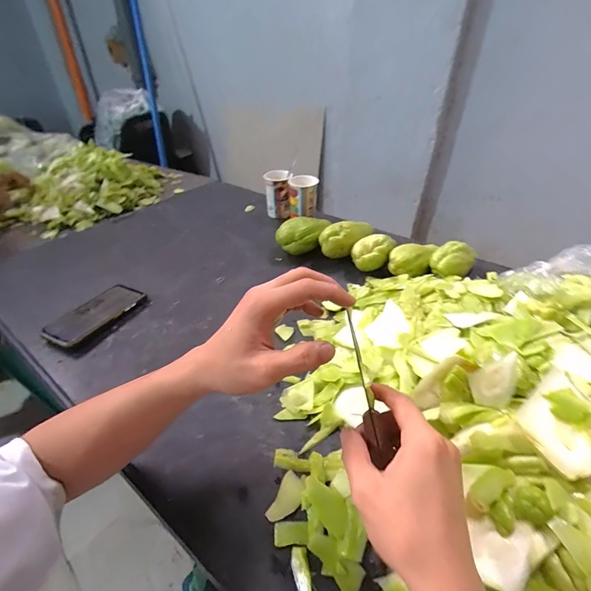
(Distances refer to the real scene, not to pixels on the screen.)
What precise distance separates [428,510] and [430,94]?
1.28 m

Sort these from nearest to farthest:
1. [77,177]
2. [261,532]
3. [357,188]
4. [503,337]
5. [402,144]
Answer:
[261,532] → [503,337] → [77,177] → [402,144] → [357,188]

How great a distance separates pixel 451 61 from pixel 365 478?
1.28m

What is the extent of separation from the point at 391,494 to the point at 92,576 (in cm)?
111.8

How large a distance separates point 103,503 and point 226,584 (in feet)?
3.05

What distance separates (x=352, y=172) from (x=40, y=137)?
4.042 ft

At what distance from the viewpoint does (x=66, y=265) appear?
81.9 cm

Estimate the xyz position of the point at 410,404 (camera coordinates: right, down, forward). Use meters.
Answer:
(0.090, 0.086, 0.257)

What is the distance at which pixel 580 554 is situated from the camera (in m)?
0.27

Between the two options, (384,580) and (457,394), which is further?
(457,394)

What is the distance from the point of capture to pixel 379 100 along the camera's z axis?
4.052 ft

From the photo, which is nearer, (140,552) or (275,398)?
(275,398)

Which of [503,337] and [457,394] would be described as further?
[503,337]

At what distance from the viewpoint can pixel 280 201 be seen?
890 millimetres

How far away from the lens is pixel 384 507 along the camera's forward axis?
0.708 feet

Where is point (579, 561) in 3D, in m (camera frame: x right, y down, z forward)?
(0.234, 0.220, 0.270)

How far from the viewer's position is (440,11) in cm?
100.0

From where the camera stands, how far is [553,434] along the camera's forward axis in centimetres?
32.2

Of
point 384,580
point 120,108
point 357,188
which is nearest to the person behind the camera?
point 384,580

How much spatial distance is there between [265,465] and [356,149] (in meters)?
1.34

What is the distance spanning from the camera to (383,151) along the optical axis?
1327mm

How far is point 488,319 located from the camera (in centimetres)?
46.9

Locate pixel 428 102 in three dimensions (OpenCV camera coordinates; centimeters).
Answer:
(45.9, -66.6, 113.2)
